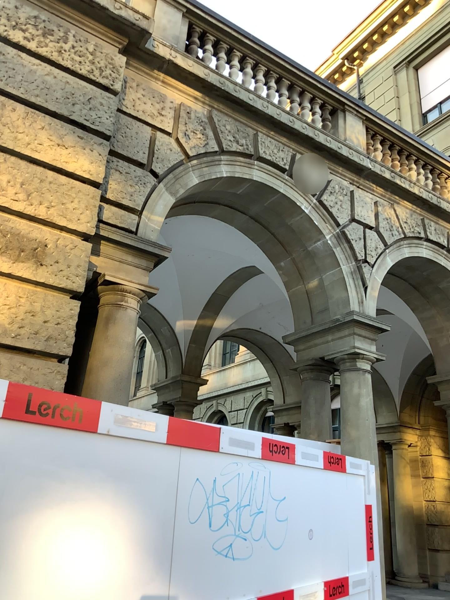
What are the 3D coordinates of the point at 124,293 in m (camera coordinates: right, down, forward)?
(-0.87, -0.01, 4.36)

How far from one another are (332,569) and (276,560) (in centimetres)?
99

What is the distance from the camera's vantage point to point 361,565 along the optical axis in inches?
187

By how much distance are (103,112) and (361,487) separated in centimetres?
434

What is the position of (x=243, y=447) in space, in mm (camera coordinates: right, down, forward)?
(132, 1037, 3357)

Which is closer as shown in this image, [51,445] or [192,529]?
[51,445]

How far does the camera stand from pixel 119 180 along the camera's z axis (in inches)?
179

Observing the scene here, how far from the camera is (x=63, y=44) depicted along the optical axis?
4.46 m

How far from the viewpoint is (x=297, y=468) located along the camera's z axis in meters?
3.91

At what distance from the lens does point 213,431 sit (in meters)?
3.07

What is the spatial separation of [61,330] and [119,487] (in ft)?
5.22

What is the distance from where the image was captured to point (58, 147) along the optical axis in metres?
4.13

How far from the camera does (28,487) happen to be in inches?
80.0

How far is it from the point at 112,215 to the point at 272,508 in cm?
270

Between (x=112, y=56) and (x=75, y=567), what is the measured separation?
4.35 metres

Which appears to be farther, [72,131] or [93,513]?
[72,131]

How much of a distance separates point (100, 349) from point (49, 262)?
859 mm

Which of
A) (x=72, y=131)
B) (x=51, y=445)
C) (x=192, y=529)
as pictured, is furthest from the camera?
(x=72, y=131)

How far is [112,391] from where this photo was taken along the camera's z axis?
161 inches

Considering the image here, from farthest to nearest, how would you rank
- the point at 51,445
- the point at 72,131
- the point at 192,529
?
the point at 72,131 > the point at 192,529 > the point at 51,445

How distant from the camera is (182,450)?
2.88 m

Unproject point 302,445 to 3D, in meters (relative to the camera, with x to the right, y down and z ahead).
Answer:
(0.63, 1.22, 4.01)
